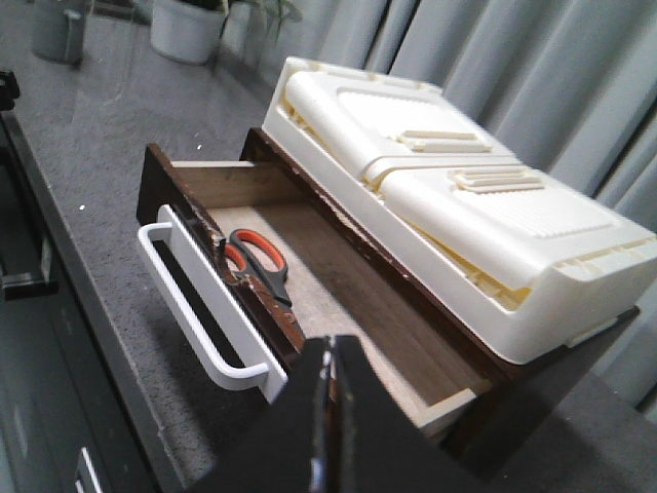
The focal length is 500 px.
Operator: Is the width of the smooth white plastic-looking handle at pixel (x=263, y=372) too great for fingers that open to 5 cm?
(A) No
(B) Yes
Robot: A
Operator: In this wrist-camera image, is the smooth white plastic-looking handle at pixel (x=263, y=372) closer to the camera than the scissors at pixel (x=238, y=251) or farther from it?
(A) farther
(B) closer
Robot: B
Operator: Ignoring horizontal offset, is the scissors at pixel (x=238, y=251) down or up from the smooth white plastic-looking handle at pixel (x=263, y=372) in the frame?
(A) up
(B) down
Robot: A
